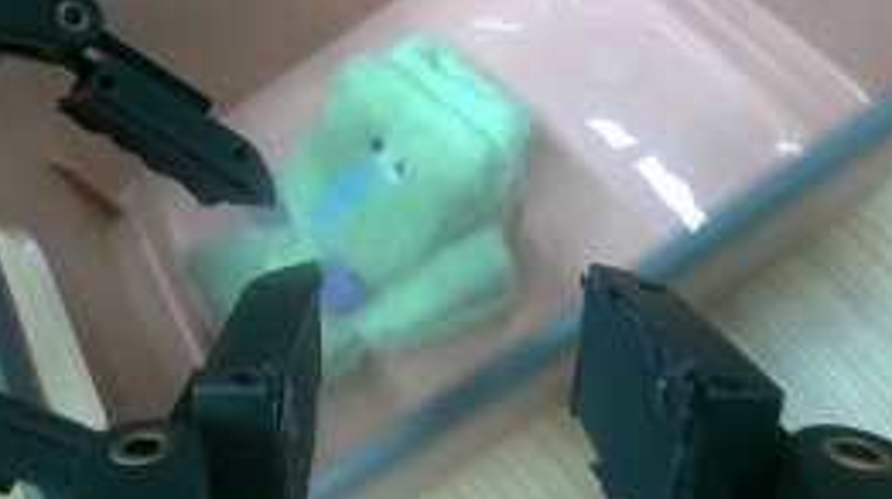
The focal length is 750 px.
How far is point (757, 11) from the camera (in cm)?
25.8
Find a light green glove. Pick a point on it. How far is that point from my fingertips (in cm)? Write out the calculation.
Where the fingertips would meet: pixel (436, 336), depth: about 11.2 cm
Light green glove: pixel (408, 210), depth: about 21.4 cm
Forward = object depth - fingertip depth = 21.4 - 11.2 = 10.2 cm
Right of the fingertips: about 0.0 cm
Down from the fingertips: about -3.0 cm
Straight-line distance = sqrt(forward^2 + right^2 + down^2) = sqrt(10.2^2 + 0.0^2 + (-3.0)^2) = 10.6 cm
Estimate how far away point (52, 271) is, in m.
0.242
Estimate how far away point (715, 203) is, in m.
0.238
